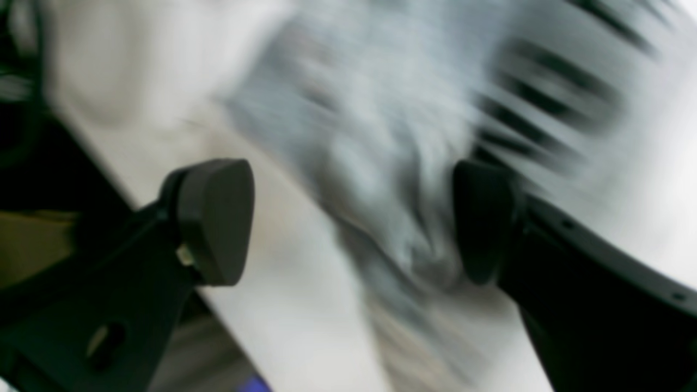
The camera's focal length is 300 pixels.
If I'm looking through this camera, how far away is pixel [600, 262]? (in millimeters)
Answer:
53 millimeters
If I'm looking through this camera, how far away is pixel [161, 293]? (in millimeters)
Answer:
67 millimeters
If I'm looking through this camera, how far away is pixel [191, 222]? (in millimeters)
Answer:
68 millimeters
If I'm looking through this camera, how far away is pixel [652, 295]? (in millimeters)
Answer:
46 millimeters
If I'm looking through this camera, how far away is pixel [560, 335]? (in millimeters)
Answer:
62 millimeters
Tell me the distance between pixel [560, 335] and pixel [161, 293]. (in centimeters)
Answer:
9 centimeters
